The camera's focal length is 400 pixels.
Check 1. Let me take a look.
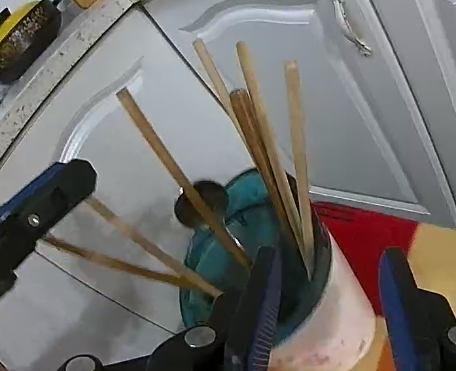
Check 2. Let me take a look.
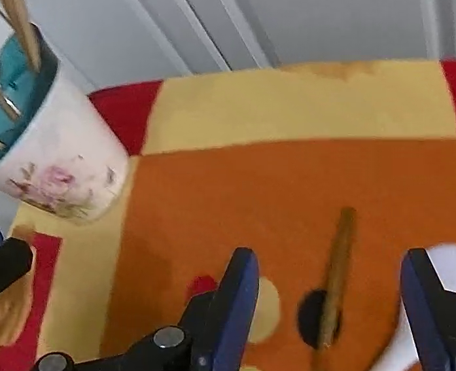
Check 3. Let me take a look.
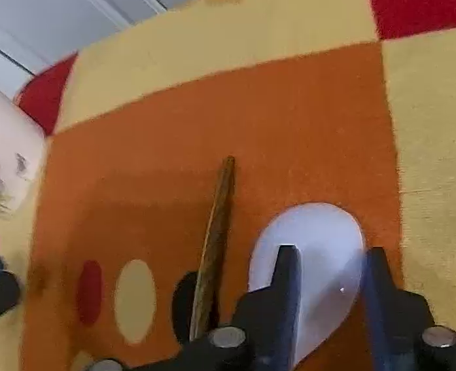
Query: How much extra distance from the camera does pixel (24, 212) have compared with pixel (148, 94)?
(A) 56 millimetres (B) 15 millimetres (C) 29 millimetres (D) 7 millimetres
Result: (A) 56 millimetres
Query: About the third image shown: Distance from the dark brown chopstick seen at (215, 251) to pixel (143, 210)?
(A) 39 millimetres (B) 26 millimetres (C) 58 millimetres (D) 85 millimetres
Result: (C) 58 millimetres
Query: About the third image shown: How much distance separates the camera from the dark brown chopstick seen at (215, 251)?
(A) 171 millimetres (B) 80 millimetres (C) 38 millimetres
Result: (A) 171 millimetres
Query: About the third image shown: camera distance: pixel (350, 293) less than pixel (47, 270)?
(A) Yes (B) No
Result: (A) Yes
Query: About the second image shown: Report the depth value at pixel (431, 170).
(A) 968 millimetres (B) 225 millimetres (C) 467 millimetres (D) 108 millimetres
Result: (B) 225 millimetres
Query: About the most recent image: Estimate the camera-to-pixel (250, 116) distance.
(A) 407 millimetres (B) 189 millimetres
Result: (B) 189 millimetres
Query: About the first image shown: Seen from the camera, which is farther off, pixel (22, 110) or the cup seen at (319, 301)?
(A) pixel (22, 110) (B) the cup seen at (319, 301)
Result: (A) pixel (22, 110)
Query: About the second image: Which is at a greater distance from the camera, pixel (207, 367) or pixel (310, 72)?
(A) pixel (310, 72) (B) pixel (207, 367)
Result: (A) pixel (310, 72)
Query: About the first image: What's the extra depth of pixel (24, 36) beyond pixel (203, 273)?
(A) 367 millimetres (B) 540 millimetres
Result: (B) 540 millimetres
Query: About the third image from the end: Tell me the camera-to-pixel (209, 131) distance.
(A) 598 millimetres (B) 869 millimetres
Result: (B) 869 millimetres
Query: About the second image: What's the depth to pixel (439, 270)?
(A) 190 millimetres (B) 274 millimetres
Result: (A) 190 millimetres
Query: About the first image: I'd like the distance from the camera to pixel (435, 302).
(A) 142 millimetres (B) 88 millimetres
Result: (B) 88 millimetres
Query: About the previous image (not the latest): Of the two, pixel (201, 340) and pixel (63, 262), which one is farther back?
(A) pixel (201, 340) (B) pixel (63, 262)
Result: (B) pixel (63, 262)
